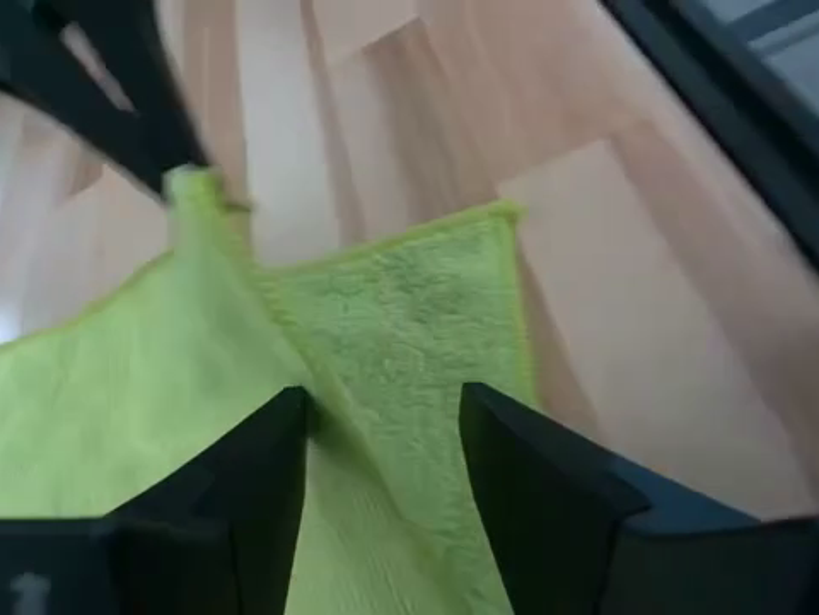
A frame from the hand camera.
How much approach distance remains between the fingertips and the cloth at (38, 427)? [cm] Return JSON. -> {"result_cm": 9.3}
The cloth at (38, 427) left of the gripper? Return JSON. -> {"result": true}
